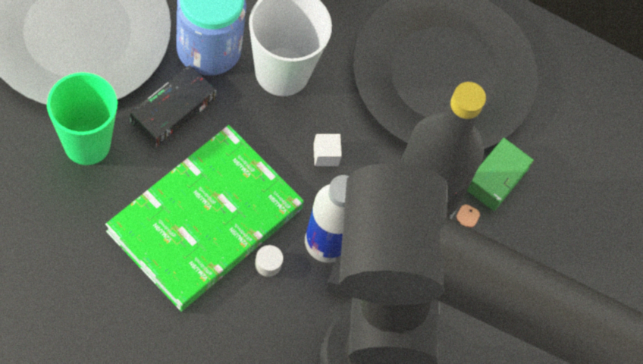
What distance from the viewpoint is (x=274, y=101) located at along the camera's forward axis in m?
1.596

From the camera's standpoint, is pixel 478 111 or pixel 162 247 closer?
pixel 478 111

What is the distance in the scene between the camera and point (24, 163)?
1.535 m

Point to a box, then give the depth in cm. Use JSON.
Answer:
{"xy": [499, 174], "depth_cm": 155.7}

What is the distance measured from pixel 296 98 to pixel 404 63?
0.138 metres

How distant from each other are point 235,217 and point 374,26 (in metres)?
0.298

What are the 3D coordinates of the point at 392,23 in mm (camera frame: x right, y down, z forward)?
(84, -189, 1640)

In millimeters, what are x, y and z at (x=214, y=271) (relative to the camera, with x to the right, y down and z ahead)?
(-116, 96, 1485)

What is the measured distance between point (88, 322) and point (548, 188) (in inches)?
21.42

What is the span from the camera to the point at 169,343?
147.2 cm

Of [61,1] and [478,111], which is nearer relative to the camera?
[478,111]

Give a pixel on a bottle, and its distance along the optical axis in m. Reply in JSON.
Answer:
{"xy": [327, 221], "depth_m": 1.426}

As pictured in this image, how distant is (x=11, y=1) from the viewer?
1.599 m

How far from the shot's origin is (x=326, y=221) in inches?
56.16

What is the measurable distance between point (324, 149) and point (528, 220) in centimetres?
24.8

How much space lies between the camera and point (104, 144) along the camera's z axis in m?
1.501

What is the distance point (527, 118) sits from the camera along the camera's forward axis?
1.622 meters

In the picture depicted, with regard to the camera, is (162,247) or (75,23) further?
(75,23)

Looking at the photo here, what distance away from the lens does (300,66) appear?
1513mm
